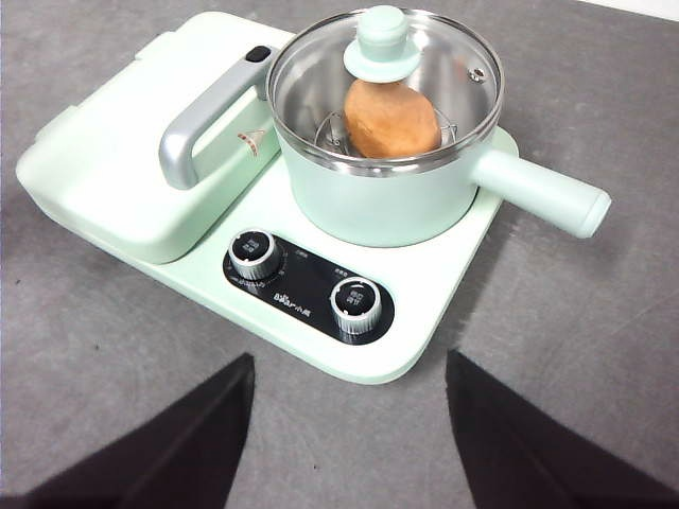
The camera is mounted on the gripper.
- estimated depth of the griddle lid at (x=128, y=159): 0.37 meters
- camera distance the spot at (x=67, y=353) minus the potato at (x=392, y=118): 0.07 meters
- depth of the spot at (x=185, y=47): 0.45 meters
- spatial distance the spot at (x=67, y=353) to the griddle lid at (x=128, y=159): 0.16 meters
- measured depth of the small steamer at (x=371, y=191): 0.30 meters
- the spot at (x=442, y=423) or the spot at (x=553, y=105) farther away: The spot at (x=553, y=105)
